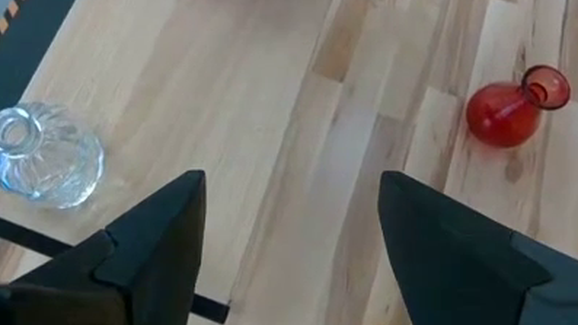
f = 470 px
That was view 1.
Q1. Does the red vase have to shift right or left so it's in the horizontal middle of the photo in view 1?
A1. left

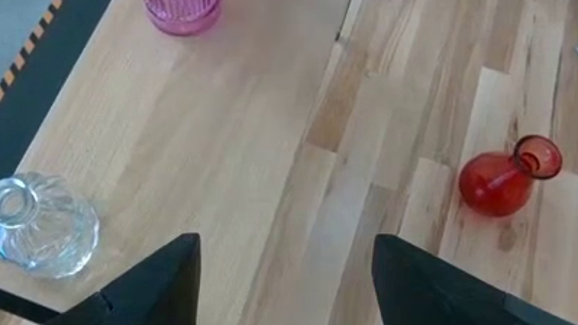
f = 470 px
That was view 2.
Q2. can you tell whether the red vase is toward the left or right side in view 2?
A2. right

